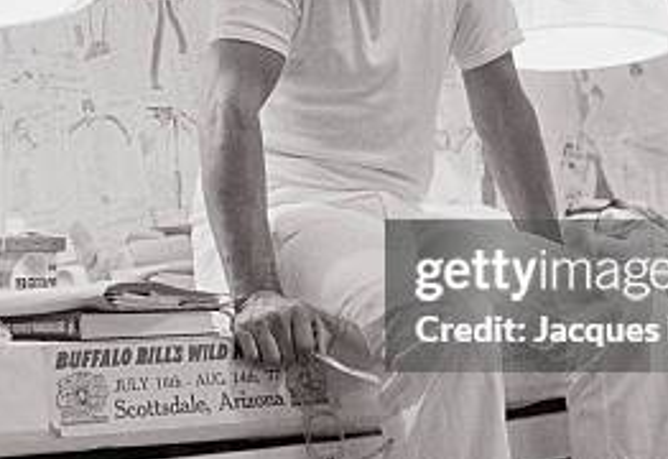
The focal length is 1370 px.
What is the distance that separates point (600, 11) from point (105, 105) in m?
1.11

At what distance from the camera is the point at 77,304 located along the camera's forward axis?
5.34 feet

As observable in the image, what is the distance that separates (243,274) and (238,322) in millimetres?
115

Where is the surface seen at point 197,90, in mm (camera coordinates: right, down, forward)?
(-302, -307, 2999)

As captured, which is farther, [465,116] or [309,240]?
[465,116]

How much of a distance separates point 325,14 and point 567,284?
0.56m

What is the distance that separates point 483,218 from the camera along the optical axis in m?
2.39

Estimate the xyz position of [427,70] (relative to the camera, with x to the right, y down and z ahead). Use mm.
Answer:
(152, -261, 2233)

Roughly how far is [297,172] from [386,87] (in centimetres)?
20

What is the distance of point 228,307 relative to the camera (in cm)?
181

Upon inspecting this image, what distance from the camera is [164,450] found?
1.75 m

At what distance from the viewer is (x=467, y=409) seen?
5.84 ft

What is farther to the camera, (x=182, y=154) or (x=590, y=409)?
(x=182, y=154)

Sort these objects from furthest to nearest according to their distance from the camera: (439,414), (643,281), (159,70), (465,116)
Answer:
1. (465,116)
2. (159,70)
3. (643,281)
4. (439,414)

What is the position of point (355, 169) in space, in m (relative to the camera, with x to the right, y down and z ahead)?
(0.03, -0.09, 2.14)

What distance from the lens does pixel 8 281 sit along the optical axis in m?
2.40

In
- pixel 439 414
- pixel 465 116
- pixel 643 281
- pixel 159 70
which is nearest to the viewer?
pixel 439 414

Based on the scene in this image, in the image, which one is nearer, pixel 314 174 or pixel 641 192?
pixel 314 174

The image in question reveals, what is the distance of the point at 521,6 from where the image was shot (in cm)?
312

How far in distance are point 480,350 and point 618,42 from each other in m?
1.68

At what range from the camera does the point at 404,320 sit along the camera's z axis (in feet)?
5.95

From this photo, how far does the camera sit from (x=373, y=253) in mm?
1944

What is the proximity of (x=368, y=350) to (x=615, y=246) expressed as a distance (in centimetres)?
60
